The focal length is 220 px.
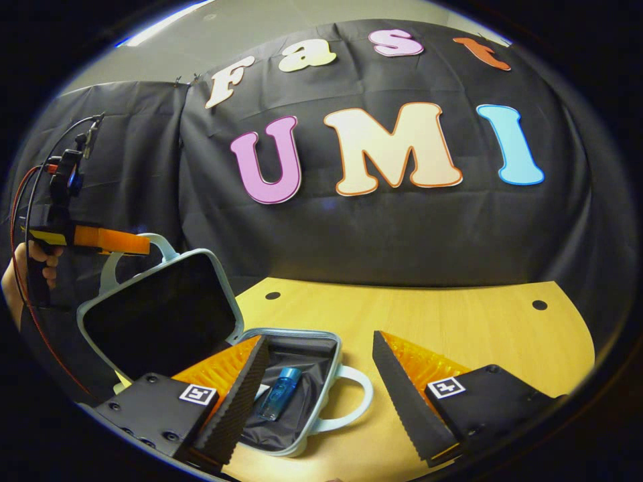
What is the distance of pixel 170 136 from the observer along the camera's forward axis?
2.570 feet

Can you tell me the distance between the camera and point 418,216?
609mm

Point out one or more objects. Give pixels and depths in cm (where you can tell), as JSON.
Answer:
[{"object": "wooden table", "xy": [439, 321], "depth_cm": 47.7}, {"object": "handle", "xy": [165, 245]}, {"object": "blue bottle", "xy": [279, 391], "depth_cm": 30.8}]

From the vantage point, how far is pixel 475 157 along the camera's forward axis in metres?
0.493

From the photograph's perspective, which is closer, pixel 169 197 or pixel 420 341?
pixel 420 341

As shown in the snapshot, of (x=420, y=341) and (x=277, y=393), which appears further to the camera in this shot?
(x=420, y=341)

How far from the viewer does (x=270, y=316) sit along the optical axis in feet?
2.007

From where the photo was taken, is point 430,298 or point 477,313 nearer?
point 477,313

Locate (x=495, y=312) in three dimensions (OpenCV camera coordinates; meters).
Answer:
(0.505, 0.230, 0.431)

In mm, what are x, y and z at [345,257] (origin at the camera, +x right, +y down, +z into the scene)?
(82, 64, 735)

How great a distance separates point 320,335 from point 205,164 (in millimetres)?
922

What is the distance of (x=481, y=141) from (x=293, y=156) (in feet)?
2.083

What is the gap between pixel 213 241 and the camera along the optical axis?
944mm

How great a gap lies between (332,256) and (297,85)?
2.526 ft

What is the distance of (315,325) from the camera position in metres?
0.551

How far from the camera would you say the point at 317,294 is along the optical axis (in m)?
0.727

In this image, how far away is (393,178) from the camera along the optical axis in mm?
602

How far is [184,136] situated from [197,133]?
0.116 metres
